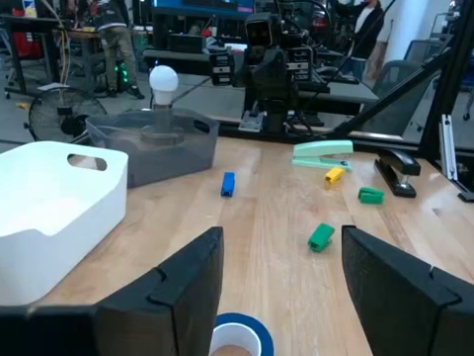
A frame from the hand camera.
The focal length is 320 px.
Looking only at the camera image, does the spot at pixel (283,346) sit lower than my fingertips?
Yes.

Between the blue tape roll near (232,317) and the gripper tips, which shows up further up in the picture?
In the picture, the gripper tips appear further up.

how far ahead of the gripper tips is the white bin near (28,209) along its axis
10.6 inches in the pointing direction.

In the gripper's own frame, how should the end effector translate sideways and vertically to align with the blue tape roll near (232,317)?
The gripper should go 1.0 inches to the left and 5.4 inches down.

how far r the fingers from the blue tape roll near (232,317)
6.9 inches, roughly.

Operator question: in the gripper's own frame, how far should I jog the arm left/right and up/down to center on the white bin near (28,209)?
To line the gripper up with the white bin near (28,209) in its own frame, it should move 11.6 inches to the left and 4.6 inches down.

